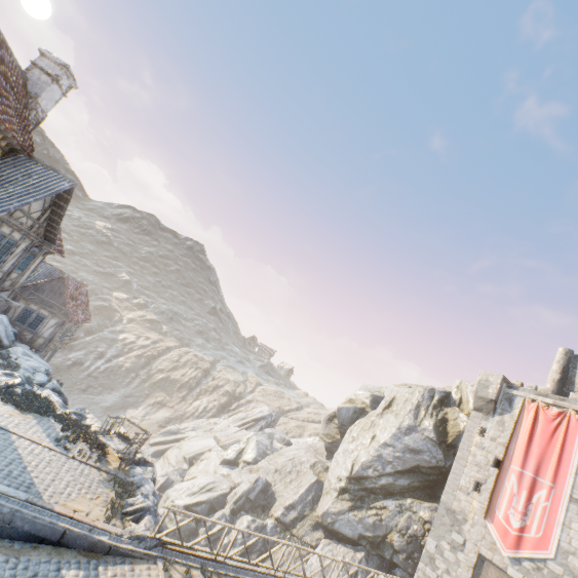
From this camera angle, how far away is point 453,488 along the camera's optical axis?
855 inches

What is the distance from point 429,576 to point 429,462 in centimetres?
690

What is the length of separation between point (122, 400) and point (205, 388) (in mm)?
15086

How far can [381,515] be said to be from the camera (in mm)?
24619

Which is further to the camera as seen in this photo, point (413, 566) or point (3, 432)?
point (413, 566)

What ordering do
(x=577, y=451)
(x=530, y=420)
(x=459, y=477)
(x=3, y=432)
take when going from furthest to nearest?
(x=459, y=477)
(x=530, y=420)
(x=577, y=451)
(x=3, y=432)

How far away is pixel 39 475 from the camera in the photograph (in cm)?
1149

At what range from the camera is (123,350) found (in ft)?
189

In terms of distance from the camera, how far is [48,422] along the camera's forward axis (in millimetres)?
15572

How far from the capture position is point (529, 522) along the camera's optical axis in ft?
58.9

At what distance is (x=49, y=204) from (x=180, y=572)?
1587 centimetres

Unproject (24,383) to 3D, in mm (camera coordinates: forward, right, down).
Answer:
(16873, -13558, 4853)

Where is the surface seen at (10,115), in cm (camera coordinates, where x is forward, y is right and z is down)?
(1315, -1105, -688)

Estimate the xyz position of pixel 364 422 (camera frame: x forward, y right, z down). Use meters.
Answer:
(32.23, 7.50, 13.17)

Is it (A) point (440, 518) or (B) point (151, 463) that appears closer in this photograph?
(B) point (151, 463)

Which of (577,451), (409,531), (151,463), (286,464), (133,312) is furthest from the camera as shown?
(133,312)

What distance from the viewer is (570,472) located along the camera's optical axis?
1783 centimetres

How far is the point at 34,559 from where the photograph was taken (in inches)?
354

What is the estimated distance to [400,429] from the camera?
88.8ft

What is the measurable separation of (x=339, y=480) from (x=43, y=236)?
2784cm

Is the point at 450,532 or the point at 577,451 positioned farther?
the point at 450,532

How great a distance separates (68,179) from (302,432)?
51.9 metres

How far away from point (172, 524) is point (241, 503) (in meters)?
6.25
